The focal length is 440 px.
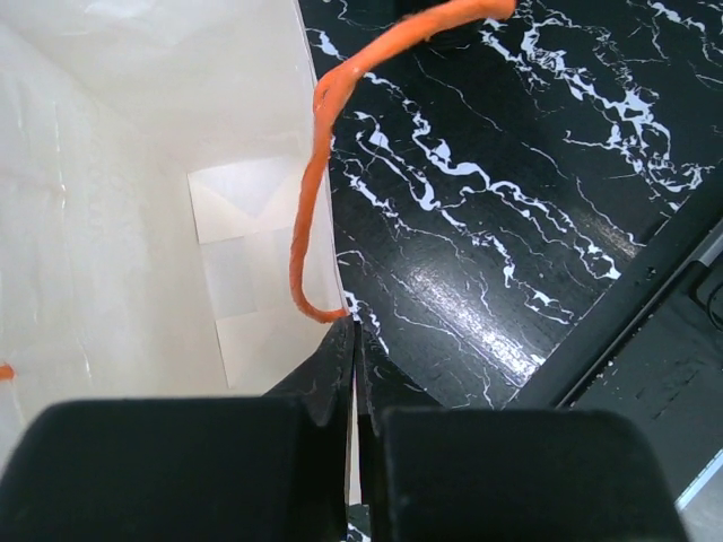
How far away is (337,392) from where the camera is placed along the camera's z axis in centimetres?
8.5

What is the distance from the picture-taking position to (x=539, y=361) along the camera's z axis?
1.327ft

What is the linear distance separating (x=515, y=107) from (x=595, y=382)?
0.27 m

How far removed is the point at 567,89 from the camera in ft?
1.37

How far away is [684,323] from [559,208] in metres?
0.15

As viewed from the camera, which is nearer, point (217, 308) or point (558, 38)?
point (217, 308)

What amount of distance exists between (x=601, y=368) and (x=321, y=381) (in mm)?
389

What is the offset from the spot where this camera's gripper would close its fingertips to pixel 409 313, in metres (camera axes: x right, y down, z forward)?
(0.045, 0.017, 0.265)

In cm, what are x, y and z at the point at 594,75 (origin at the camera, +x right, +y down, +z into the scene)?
(22.1, -19.1, 41.6)

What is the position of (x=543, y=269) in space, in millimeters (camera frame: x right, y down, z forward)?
(168, -5, 409)

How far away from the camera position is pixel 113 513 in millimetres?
29

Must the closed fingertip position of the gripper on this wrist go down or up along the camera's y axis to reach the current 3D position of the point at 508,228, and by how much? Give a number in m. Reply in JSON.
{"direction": "up", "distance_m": 0.063}

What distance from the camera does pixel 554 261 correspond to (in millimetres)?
409

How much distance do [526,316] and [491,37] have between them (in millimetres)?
271

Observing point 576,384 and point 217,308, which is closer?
point 217,308

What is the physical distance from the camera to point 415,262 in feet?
1.37

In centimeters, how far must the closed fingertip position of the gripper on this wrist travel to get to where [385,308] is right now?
26.8

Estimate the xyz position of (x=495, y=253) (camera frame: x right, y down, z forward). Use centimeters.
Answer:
(12.4, -2.0, 41.3)

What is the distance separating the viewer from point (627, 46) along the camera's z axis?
41.6 cm

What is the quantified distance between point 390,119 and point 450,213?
0.359 feet

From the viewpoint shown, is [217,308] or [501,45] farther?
[501,45]

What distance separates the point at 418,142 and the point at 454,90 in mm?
62

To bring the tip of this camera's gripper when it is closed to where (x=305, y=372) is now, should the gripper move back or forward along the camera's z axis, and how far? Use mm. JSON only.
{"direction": "back", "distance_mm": 53}

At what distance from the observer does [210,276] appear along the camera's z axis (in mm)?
363

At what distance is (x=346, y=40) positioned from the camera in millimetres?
435
